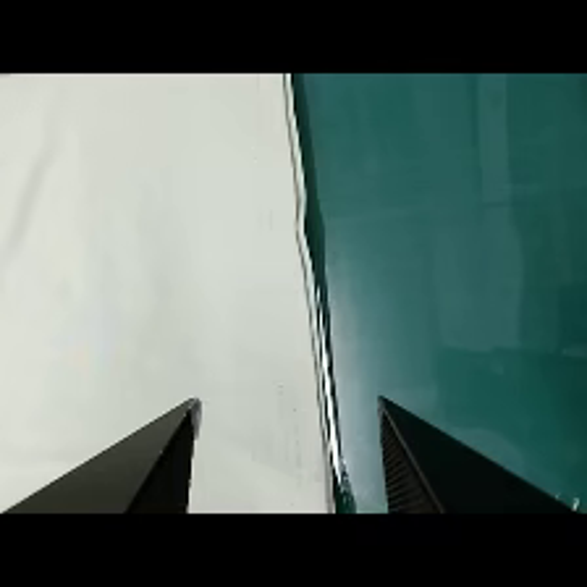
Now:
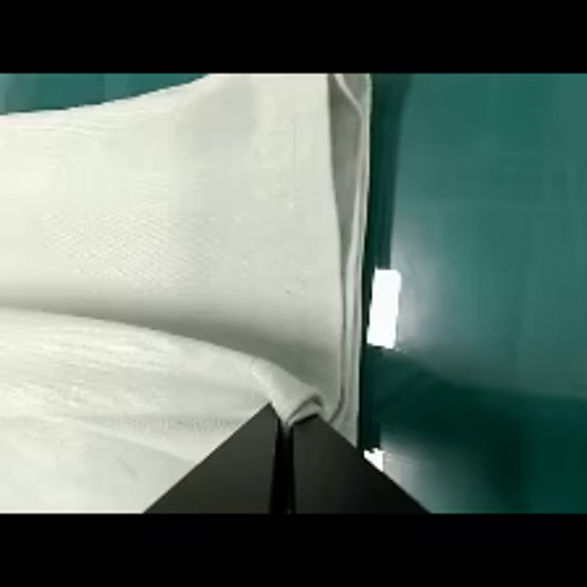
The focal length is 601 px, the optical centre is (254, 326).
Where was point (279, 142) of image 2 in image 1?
out of view
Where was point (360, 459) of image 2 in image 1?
on the gripper
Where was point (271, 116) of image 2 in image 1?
out of view
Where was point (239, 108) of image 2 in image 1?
out of view
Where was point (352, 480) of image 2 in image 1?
on the gripper
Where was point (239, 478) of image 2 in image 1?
on the gripper
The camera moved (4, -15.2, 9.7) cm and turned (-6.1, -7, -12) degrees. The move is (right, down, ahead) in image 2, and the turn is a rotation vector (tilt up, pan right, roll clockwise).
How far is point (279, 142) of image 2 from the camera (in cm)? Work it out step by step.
Match in image 1: out of view, so can't triangulate
Estimated depth ≈ 20.0 cm
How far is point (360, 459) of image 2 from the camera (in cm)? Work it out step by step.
Match in image 1: it moves with the camera, so can't triangulate
Estimated depth ≈ 12.7 cm
